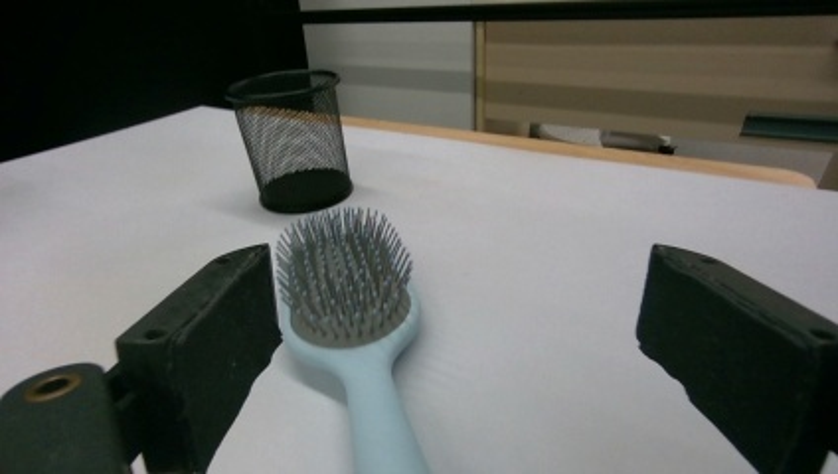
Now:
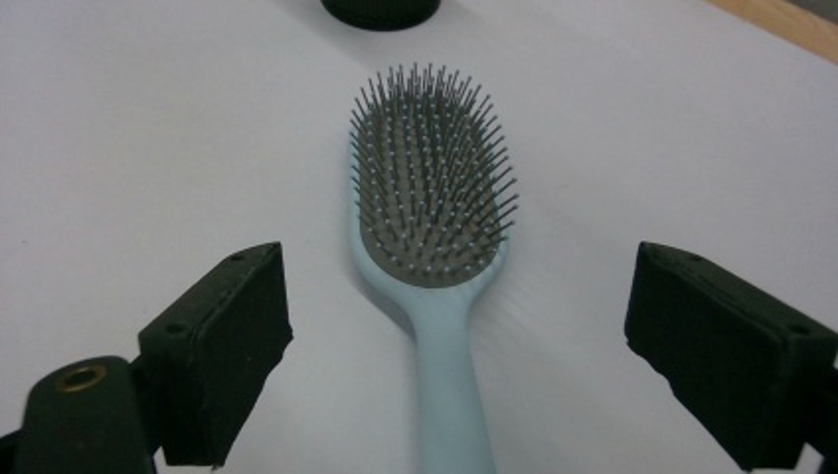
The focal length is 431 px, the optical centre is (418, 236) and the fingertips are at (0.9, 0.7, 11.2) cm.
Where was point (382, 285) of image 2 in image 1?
[312, 357]
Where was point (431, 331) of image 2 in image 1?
[358, 381]
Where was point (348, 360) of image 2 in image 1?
[286, 435]
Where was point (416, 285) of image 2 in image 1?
[340, 348]
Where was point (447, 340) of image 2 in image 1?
[372, 382]
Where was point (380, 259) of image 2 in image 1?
[308, 335]
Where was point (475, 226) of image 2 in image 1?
[387, 298]
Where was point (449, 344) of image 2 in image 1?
[375, 385]
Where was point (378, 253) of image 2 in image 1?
[306, 331]
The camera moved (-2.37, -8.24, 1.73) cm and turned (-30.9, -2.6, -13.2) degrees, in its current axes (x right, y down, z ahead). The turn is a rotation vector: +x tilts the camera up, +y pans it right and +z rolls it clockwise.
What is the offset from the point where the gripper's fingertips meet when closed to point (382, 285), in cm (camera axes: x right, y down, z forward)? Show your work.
Match in image 1: (312, 357)
Lens distortion: small
Without the rotation = (312, 357) rotated by (30.9, 2.6, 13.2) degrees = (334, 95)
Shift in y = 95 - 285 = -190 px
Pixels from centre = 95 - 236 = -141 px
Depth = (focal length * move down - pixels from centre * move ahead) / shift = (431 * (-8.24) - (-141) * 1.73) / (-190) = (-3551.44 - (-243.93)) / (-190) = -3307.51 / (-190) = 17.4 cm
Right of the camera = (x - centre x) * depth / focal length = (382 - 418) * 17.4 / 431 = -1.5 cm
Down from the camera = (y - centre y) * depth / focal length = (285 - 236) * 17.4 / 431 = 2.0 cm
Offset = (right, down, depth) - fingertips = (-1.5, 2.0, 17.4) - (0.9, 0.7, 11.2) = (-2.4, 1.3, 6.2) cm
Would closing now pinch that exact spot? no
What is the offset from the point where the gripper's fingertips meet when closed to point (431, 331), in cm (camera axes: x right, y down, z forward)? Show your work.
Match in image 1: (358, 381)
Lens distortion: small
Without the rotation = (358, 381) rotated by (30.9, 2.6, 13.2) degrees = (375, 129)
Shift in y = 129 - 331 = -202 px
Pixels from centre = 129 - 236 = -107 px
Depth = (focal length * move down - pixels from centre * move ahead) / shift = (431 * (-8.24) - (-107) * 1.73) / (-202) = (-3551.44 - (-185.11)) / (-202) = -3366.33 / (-202) = 16.7 cm
Right of the camera = (x - centre x) * depth / focal length = (431 - 418) * 16.7 / 431 = 0.5 cm
Down from the camera = (y - centre y) * depth / focal length = (331 - 236) * 16.7 / 431 = 3.7 cm
Offset = (right, down, depth) - fingertips = (0.5, 3.7, 16.7) - (0.9, 0.7, 11.2) = (-0.4, 3.0, 5.5) cm
Would closing now pinch that exact spot? no
